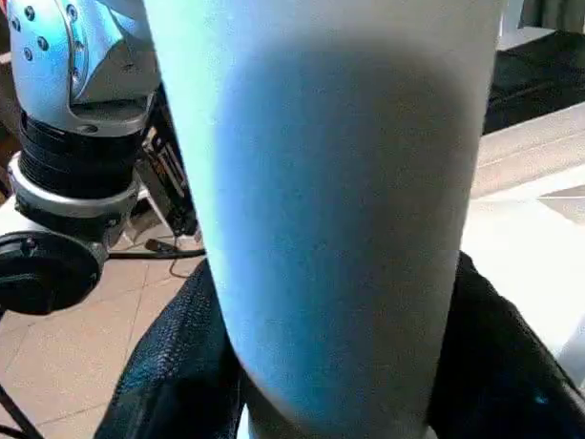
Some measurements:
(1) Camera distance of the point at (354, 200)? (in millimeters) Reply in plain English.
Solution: That's 46 millimeters.
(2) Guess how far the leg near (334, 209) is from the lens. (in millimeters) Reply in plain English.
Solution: It's about 47 millimeters away.
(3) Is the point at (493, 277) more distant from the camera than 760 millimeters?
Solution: nope
